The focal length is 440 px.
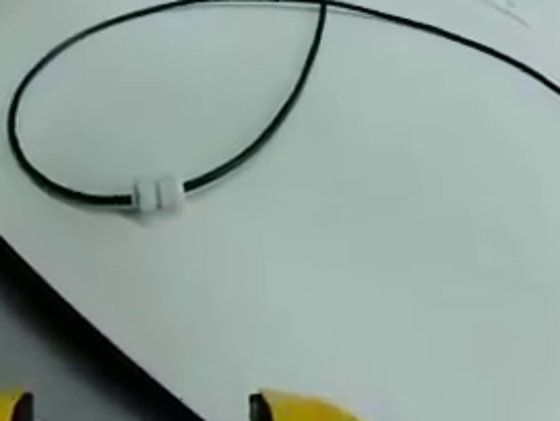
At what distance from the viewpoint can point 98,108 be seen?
30.9 centimetres

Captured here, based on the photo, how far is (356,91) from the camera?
1.145 ft

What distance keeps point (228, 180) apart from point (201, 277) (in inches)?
2.79

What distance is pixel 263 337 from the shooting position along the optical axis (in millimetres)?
232

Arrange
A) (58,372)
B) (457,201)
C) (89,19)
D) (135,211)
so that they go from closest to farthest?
(58,372) < (135,211) < (457,201) < (89,19)

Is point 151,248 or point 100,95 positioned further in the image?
point 100,95

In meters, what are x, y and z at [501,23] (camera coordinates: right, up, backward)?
(0.293, 0.220, -0.460)

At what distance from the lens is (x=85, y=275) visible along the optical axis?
236 mm

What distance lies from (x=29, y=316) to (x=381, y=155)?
0.853ft

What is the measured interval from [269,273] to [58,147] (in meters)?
0.177

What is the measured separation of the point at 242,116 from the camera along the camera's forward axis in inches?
12.52

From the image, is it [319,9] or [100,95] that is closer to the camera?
[100,95]

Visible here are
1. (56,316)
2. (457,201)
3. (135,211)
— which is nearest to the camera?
(56,316)

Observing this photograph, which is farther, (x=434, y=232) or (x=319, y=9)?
(x=319, y=9)

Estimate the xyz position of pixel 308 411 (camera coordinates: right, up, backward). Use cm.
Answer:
(0.9, -4.7, -9.7)

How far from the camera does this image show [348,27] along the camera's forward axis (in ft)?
1.312

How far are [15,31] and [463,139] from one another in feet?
1.434

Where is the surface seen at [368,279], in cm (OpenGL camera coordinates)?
(5.5, -4.1, -26.0)

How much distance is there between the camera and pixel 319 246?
0.267m

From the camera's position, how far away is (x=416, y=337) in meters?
0.243

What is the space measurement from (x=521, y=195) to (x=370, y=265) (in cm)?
15.6

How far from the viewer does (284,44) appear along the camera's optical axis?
14.70 inches

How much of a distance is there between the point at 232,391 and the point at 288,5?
0.362 meters
